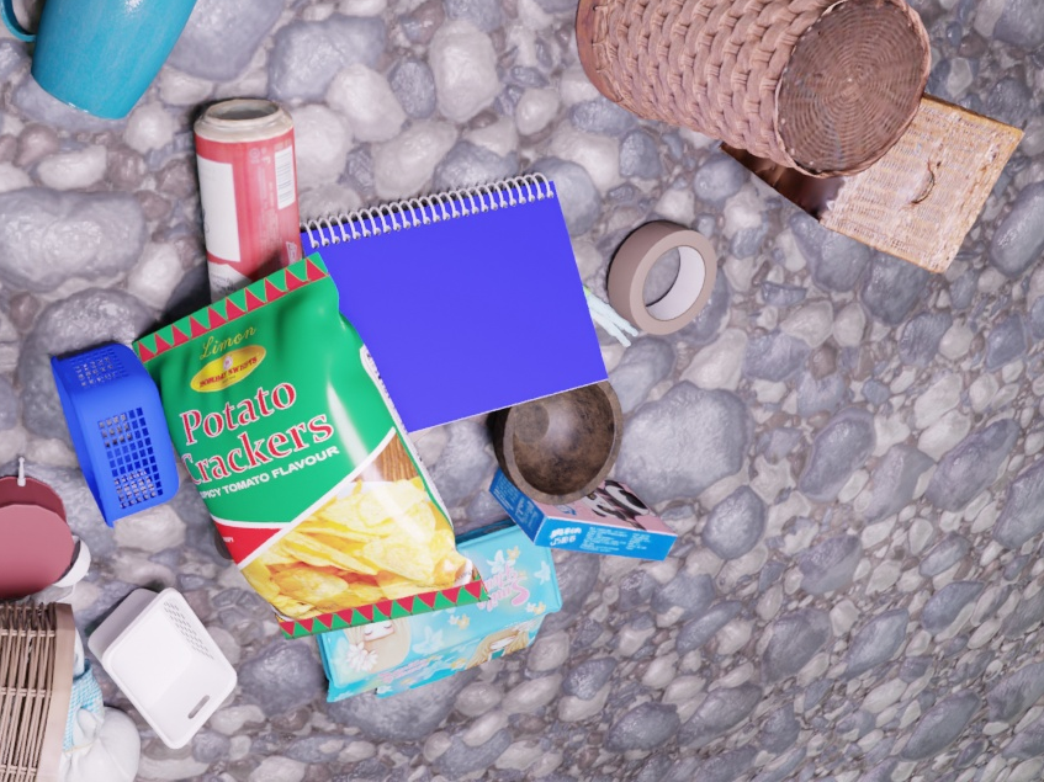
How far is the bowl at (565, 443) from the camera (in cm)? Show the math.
Opposite edges: (495, 453), (623, 419)
True span ≈ 11.4 cm
Span in pixels = √((623 - 495)² + (453 - 419)²) = 132 px
Focal length ≈ 1130 px
Distance = focal length · true span / span in pixels = 1130 · 11.4 / 132 = 97.6 cm
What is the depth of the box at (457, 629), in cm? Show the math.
Opposite edges: (321, 659), (554, 567)
True span ≈ 23.0 cm
Span in pixels = √((554 - 321)² + (659 - 567)²) = 251 px
Distance = focal length · true span / span in pixels = 1130 · 23.0 / 251 = 103.5 cm
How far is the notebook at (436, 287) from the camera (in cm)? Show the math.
Opposite edges: (342, 315), (574, 252)
True span ≈ 18.2 cm
Span in pixels = √((574 - 342)² + (315 - 252)²) = 240 px
Distance = focal length · true span / span in pixels = 1130 · 18.2 / 240 = 85.7 cm
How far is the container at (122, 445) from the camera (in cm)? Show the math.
Opposite edges: (94, 346), (143, 510)
True span ≈ 12.2 cm
Span in pixels = √((143 - 94)² + (510 - 346)²) = 171 px
Distance = focal length · true span / span in pixels = 1130 · 12.2 / 171 = 80.6 cm
